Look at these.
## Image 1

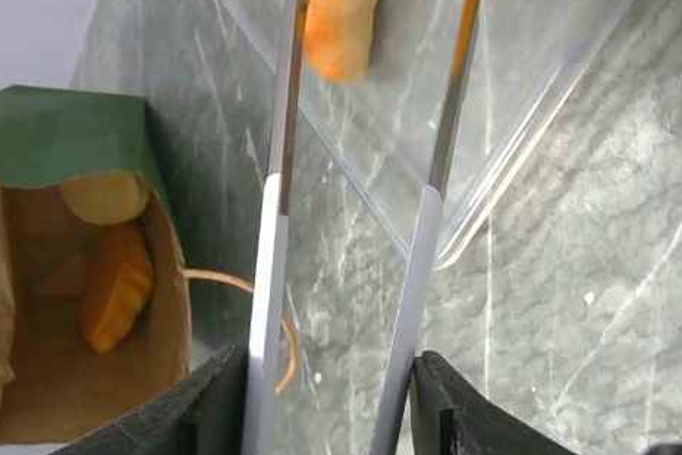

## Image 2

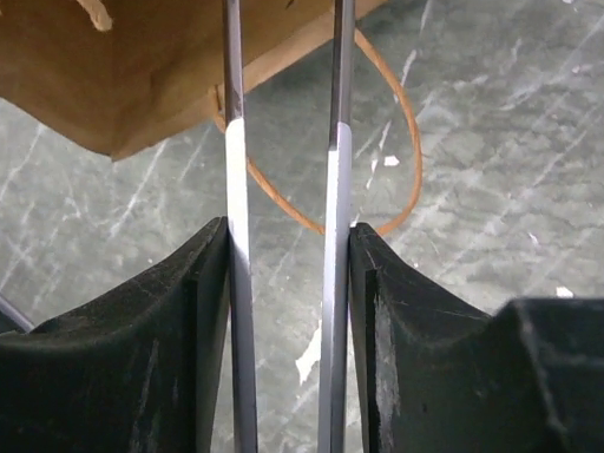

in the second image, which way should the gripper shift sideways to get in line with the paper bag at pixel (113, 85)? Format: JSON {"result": "left"}
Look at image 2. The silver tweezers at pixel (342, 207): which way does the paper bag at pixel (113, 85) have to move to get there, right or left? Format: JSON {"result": "right"}
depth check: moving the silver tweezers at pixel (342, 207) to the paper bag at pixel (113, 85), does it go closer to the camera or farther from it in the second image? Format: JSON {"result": "farther"}
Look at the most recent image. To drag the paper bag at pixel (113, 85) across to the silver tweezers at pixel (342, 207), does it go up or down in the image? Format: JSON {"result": "down"}
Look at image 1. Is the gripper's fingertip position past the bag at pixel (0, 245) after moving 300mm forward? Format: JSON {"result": true}
